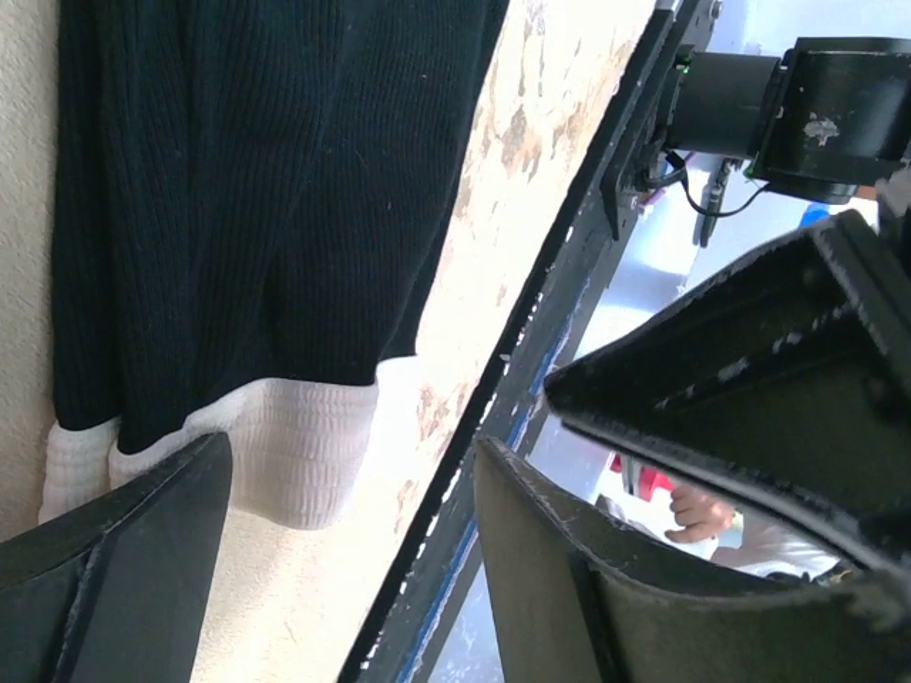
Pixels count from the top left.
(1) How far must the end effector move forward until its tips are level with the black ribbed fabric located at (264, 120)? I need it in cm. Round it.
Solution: 3
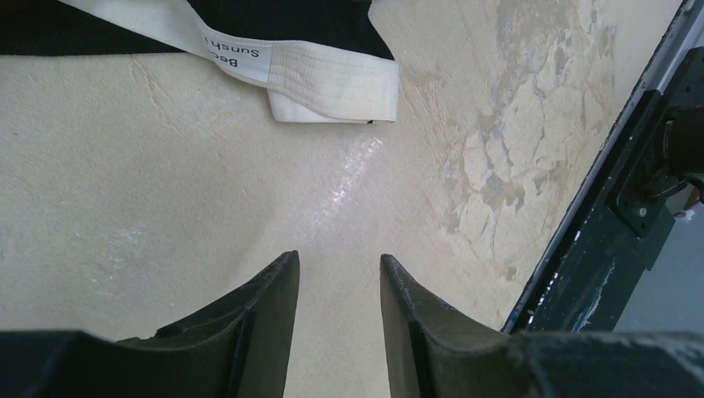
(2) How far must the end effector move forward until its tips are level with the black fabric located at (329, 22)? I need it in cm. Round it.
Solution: 13
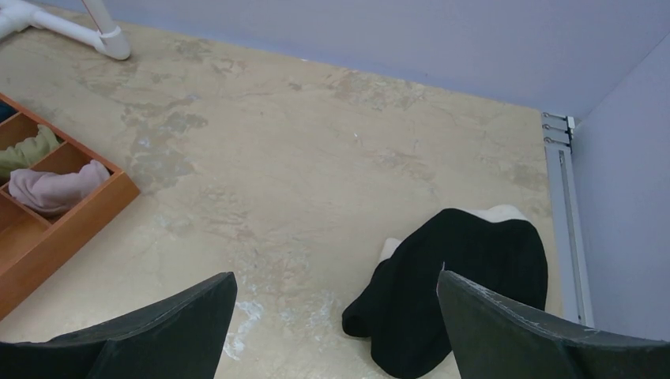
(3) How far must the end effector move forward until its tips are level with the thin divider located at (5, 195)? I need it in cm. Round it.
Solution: 19
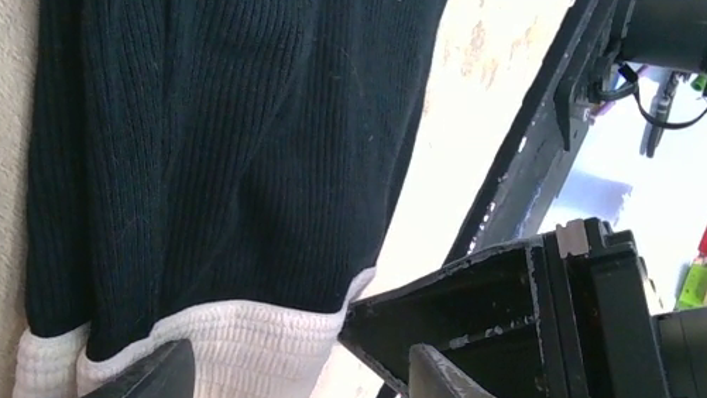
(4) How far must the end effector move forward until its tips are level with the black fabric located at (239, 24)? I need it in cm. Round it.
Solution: 3
